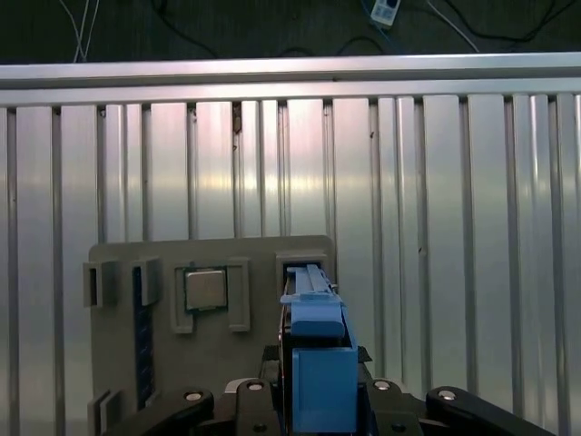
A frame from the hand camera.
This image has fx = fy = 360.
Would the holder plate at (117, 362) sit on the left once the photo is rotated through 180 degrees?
No.
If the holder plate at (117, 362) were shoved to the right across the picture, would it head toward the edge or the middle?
The middle.
